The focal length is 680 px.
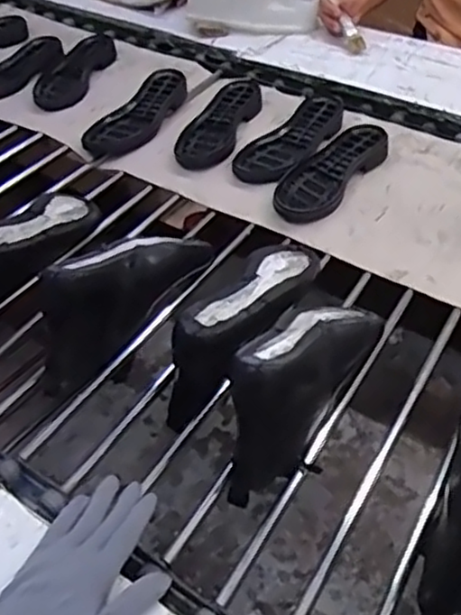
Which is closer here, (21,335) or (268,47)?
(21,335)

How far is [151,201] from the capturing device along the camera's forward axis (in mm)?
954

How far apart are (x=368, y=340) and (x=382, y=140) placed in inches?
15.51

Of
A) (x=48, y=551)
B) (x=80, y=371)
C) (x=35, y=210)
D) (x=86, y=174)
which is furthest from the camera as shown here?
(x=86, y=174)

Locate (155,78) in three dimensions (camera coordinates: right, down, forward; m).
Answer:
(-0.127, -0.390, 1.123)

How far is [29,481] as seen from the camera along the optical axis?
66.3cm

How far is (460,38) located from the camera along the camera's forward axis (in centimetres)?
126.0

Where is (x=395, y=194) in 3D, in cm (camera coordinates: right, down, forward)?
(23.3, -16.2, 94.7)

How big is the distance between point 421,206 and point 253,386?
0.446 meters

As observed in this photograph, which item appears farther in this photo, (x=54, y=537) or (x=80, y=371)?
(x=80, y=371)

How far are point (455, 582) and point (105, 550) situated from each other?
269 millimetres

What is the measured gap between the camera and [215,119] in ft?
3.475

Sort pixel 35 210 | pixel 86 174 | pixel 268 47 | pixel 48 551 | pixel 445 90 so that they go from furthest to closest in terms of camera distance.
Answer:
1. pixel 268 47
2. pixel 445 90
3. pixel 86 174
4. pixel 35 210
5. pixel 48 551

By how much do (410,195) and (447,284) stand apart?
7.40 inches

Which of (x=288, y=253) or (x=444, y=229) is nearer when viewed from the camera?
(x=288, y=253)

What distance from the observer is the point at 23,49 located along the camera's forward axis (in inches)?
49.54

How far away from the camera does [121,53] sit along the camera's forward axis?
1256 mm

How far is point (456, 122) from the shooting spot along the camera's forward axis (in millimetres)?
1060

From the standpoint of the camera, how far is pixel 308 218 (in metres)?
0.902

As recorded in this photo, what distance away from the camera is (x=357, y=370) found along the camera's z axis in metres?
0.720

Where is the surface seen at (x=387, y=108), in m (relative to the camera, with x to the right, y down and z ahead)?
(0.259, -0.330, 1.092)

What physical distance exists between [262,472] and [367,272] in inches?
12.20

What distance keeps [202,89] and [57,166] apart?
0.305 metres
